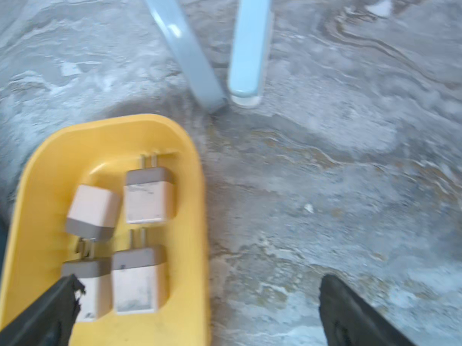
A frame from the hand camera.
Q1. Find the true width of the plug @ (150, 182). Use cm. Return JSON.
A1. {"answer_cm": 4.5}

Q2. So how far away from us is the plug @ (150, 182) in this picture? Use cm. Return JSON.
A2. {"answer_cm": 23.0}

Q3. What distance separates the yellow tray @ (144, 344) from the camera? Use cm. Return JSON.
A3. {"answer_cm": 22.1}

